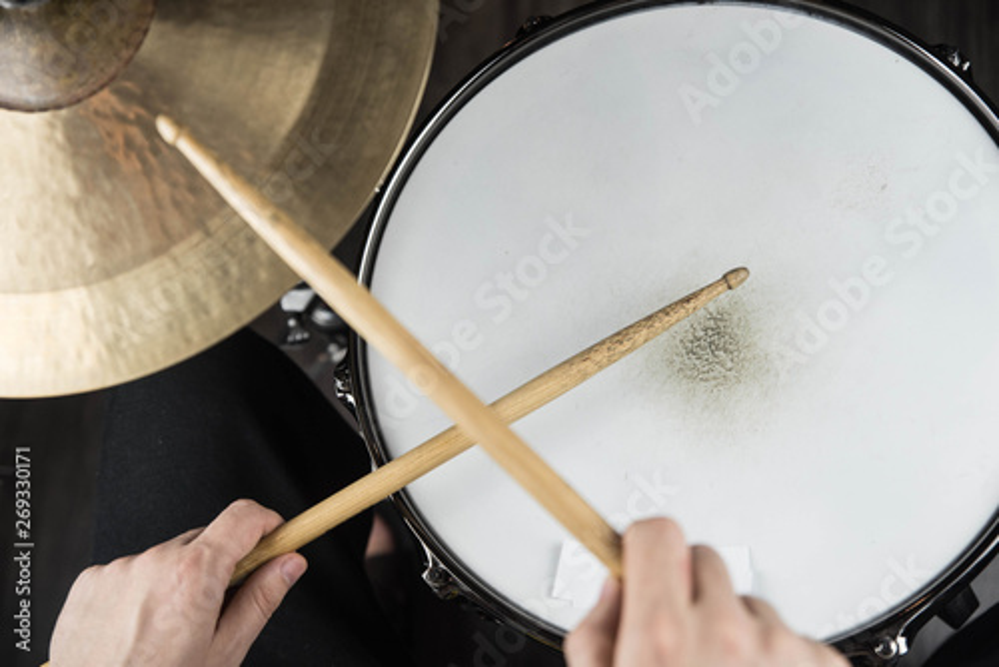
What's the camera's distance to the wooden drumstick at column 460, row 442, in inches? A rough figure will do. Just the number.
23
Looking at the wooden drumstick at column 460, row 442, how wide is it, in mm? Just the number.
12
